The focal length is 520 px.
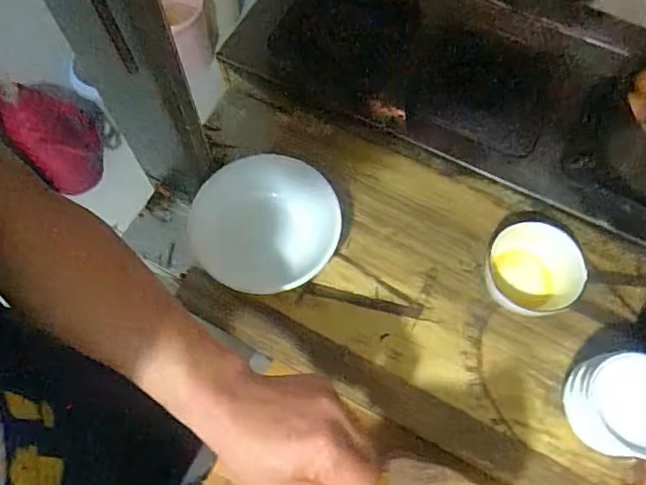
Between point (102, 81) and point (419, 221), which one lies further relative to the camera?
point (419, 221)

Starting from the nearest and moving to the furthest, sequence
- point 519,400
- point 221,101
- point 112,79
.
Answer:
point 112,79, point 519,400, point 221,101

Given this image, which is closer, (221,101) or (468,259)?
(468,259)

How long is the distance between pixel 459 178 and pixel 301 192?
0.207m

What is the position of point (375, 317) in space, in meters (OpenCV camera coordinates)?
(0.061, 0.087, 0.599)

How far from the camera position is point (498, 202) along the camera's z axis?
0.643m

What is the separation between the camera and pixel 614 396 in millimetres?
498

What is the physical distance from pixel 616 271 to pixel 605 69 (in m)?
0.296

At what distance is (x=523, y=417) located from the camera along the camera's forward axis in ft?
1.829

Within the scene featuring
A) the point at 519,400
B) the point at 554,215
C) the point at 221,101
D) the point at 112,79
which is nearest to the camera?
the point at 112,79

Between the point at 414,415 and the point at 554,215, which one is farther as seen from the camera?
the point at 554,215

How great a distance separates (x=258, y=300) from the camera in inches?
23.67

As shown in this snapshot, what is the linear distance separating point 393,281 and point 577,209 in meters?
0.240

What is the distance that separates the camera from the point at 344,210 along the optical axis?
650 millimetres

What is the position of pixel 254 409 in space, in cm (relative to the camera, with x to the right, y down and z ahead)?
(-4.8, 11.6, 36.1)

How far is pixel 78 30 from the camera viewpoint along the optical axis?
18.11 inches

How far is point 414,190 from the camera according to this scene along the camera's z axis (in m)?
0.663

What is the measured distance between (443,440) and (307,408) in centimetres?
25.9

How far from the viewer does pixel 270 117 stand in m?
0.717

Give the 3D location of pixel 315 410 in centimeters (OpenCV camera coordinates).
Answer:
(-0.5, 11.6, 35.7)

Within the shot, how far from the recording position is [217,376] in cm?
37.6

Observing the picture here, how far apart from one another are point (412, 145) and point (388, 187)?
0.064 metres

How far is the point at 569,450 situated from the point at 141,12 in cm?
58.3
